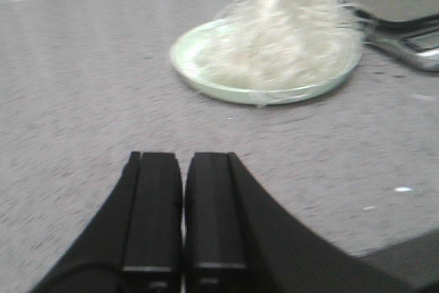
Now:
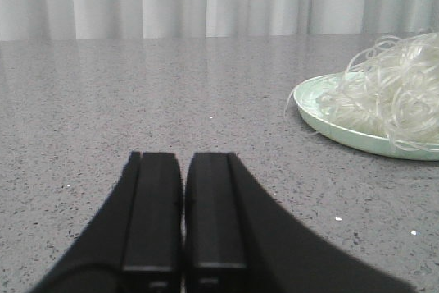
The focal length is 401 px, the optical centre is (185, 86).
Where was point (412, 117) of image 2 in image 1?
[275, 68]
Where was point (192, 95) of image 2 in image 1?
[73, 69]
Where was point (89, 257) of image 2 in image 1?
on the gripper
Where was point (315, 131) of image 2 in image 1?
[196, 91]
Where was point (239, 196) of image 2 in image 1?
on the gripper
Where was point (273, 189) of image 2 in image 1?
hidden
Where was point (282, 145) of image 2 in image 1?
[168, 112]
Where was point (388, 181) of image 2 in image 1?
[262, 131]
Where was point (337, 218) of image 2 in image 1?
hidden
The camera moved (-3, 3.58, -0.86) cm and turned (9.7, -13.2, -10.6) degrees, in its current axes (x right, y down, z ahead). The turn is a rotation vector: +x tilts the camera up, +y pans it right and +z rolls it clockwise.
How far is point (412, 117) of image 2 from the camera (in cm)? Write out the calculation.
Match in image 1: (275, 68)
Lens distortion: small
Without the rotation = (275, 68) rotated by (-9.7, 13.2, 10.6) degrees = (376, 165)
Disparity in y = 165 − 117 = 48 px
Pixels from centre = 165 − 86 = 79 px
Depth = (focal length × move down − pixels from centre × move ahead) ÷ disparity = (401 × 3.58 − 79 × (-0.86)) ÷ 48 = (1435.58 − (-67.94)) ÷ 48 = 1503.52 ÷ 48 = 31.3 cm
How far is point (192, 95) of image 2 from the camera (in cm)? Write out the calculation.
Match in image 1: (73, 69)
Lens distortion: small
Without the rotation = (73, 69) rotated by (-9.7, 13.2, 10.6) degrees = (166, 125)
Disparity in y = 125 − 95 = 30 px
Pixels from centre = 125 − 86 = 39 px
Depth = (focal length × move down − pixels from centre × move ahead) ÷ disparity = (401 × 3.58 − 39 × (-0.86)) ÷ 30 = (1435.58 − (-33.54)) ÷ 30 = 1469.12 ÷ 30 = 49.0 cm
